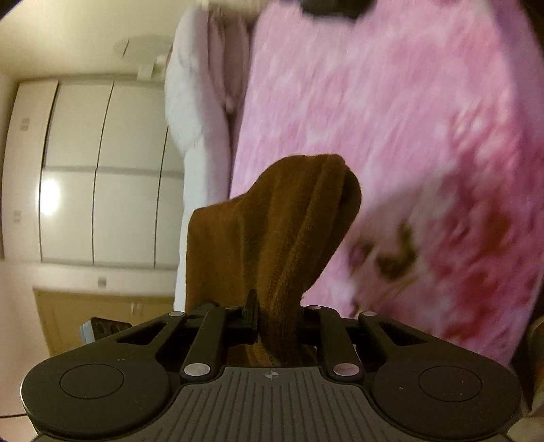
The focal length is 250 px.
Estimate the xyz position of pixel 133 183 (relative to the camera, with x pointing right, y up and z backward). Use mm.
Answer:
(-1200, 453, -1916)

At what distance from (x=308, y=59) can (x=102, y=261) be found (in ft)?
7.450

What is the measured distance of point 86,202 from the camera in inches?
69.12

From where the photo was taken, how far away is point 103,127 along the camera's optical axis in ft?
5.550

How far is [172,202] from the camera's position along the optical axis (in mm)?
2073

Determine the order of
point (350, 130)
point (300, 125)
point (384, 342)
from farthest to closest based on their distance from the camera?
point (300, 125) → point (350, 130) → point (384, 342)

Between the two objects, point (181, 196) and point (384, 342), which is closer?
point (384, 342)

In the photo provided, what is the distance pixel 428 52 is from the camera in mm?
193

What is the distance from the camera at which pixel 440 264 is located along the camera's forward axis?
0.695 ft

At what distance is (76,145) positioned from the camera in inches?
63.53

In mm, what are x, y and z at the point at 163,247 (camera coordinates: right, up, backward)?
(-986, -106, -2133)

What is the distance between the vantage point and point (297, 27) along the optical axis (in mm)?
469

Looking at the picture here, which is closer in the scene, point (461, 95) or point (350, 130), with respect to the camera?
point (461, 95)

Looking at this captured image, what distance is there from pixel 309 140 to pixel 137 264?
2.131 m

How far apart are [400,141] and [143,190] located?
84.55 inches

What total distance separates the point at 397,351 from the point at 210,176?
870 millimetres

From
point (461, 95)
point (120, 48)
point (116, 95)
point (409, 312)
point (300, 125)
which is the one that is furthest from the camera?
point (116, 95)

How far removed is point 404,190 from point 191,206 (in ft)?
2.968

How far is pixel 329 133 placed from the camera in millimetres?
383

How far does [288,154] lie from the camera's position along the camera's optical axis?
51.3 cm

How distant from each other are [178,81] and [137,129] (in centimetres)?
139.9

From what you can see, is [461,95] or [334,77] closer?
[461,95]

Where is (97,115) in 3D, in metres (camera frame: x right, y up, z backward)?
(-1.539, 1.049, -1.635)
